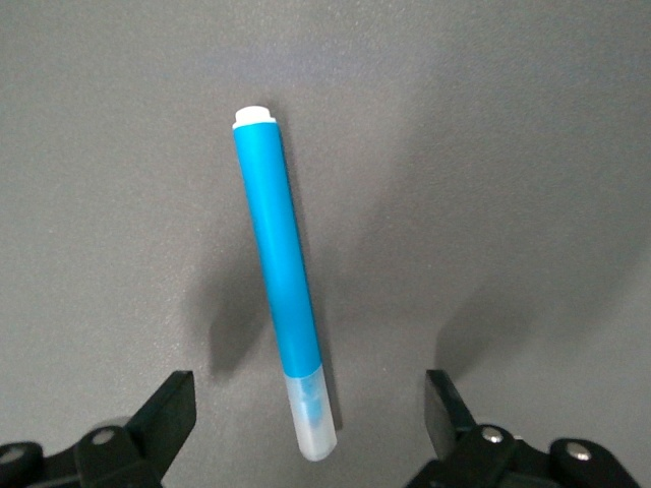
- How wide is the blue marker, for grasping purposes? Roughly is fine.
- 14 mm
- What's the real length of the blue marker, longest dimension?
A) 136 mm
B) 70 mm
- A
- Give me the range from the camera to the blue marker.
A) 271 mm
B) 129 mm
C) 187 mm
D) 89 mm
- B
